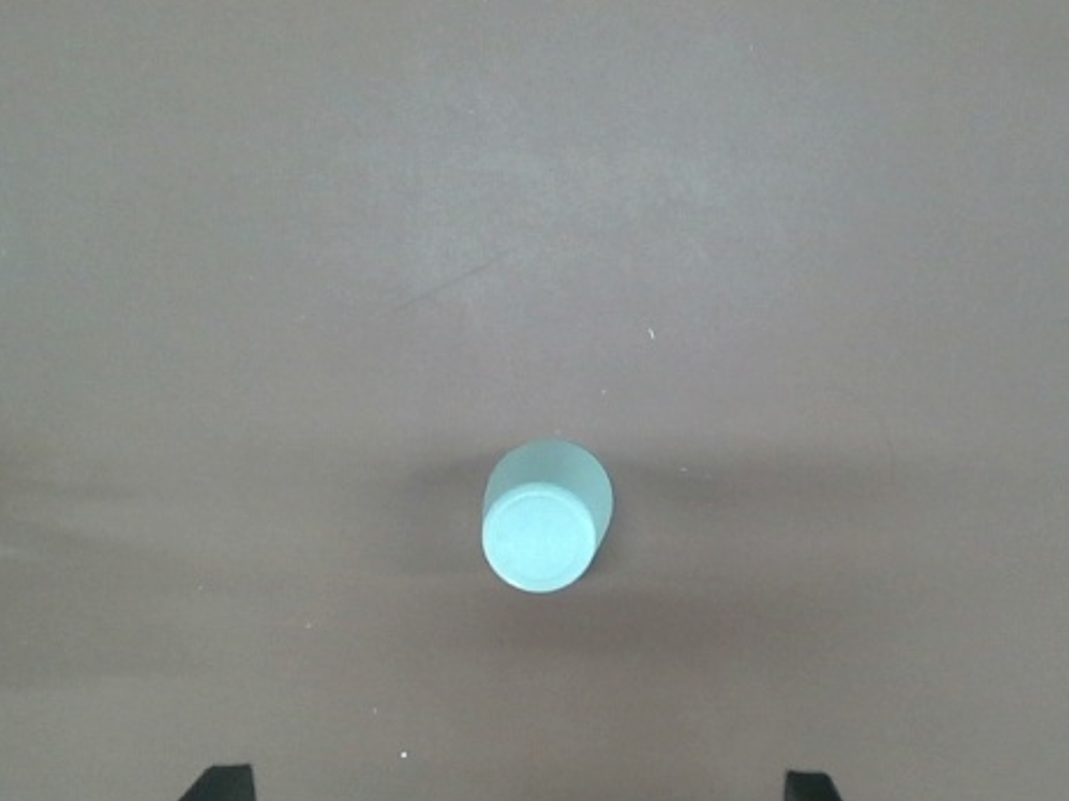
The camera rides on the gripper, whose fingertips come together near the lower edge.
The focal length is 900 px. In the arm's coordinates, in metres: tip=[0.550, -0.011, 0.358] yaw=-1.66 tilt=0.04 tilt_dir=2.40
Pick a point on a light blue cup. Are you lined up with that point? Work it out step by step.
Light blue cup: pixel (548, 497)
Going straight down, the gripper lands at: (573, 506)
Gap right in the picture ≈ -0.012 m
Gap up in the picture ≈ 0.005 m
Picture right, in the arm's axes = (cos(yaw), sin(yaw)) = (cos(-1.66), sin(-1.66)) = (-0.089, -0.996)
Picture up, in the arm's axes = (-sin(yaw), cos(yaw)) = (0.996, -0.089)
Move = gap right × picture right + gap up × picture up = -0.012 × (-0.089, -0.996) + 0.005 × (0.996, -0.089) = (0.006, 0.012) m
Target = tip + move = (0.550, -0.011) + (0.006, 0.012) = (0.556, 0.001) m
Distance to move = √(0.006² + 0.012²) = 0.013 m
Lined up (within 0.02 m)? 0.013 < 0.02, so yes
